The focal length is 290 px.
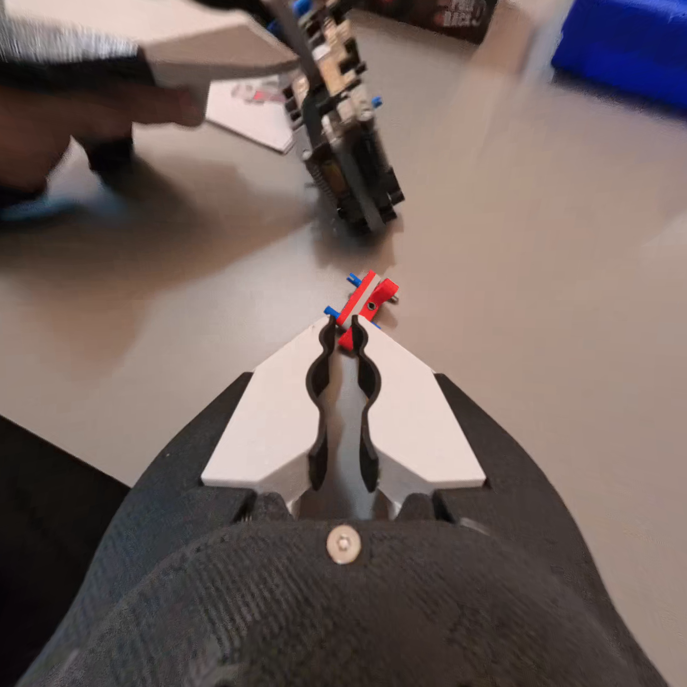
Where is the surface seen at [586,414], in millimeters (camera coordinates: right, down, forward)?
(128, 38, 152)

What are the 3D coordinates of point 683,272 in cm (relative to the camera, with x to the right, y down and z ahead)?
(21.8, -4.6, 18.5)

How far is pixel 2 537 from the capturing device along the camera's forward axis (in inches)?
6.98

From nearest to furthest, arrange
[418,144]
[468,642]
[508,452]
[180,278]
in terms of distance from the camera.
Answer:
[468,642] → [508,452] → [180,278] → [418,144]

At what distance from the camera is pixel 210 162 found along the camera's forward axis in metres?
0.205

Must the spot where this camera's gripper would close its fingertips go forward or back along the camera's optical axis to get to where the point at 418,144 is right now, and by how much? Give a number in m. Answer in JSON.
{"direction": "forward", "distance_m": 0.065}

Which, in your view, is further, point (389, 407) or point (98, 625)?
point (389, 407)

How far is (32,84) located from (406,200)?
0.184 metres

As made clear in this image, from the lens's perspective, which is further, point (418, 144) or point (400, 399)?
point (418, 144)

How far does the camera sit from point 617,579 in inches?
5.00

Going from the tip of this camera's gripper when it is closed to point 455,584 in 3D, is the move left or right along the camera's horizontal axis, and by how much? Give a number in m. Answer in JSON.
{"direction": "right", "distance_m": 0.017}

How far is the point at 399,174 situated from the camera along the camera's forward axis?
8.15 inches

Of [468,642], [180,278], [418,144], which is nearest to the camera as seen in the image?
[468,642]

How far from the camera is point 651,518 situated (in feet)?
0.445

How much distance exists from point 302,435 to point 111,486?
0.204m

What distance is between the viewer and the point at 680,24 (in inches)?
7.82

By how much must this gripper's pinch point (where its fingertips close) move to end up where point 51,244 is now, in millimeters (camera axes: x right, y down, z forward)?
(-181, -47, 26)

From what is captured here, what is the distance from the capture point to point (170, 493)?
61mm

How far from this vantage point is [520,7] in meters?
0.286

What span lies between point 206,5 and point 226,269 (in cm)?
11.5

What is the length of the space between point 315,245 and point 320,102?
71 millimetres

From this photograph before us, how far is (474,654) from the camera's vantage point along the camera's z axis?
0.127 ft

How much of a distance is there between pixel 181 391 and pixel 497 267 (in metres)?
0.199

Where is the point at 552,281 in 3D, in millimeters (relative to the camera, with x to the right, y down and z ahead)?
(131, -39, 180)

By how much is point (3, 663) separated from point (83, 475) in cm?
11.0

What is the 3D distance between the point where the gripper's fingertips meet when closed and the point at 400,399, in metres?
0.077

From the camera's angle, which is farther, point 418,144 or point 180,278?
point 418,144
